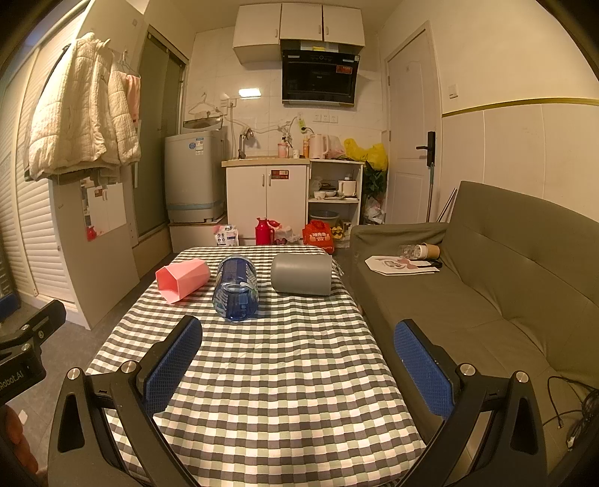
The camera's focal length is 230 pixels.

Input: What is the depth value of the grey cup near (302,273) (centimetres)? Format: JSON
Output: {"value_cm": 37.7}
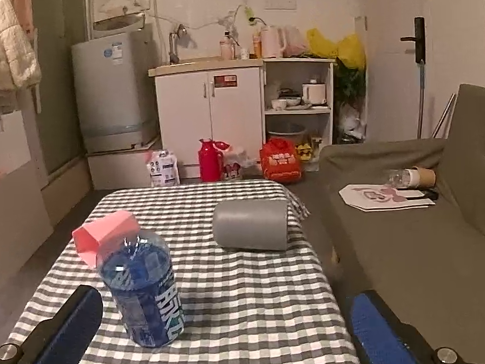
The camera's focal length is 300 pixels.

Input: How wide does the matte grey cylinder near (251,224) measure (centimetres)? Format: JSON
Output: {"value_cm": 7.1}
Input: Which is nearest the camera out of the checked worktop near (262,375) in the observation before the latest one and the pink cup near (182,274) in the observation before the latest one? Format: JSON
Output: {"value": "checked worktop"}
